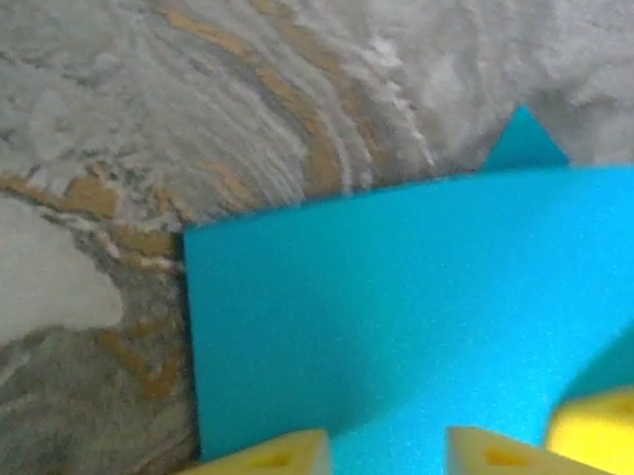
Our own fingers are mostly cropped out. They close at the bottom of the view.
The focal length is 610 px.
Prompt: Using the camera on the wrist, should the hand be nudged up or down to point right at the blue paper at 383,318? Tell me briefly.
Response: Go up.

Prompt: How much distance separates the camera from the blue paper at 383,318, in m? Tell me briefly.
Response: 0.092m or so.

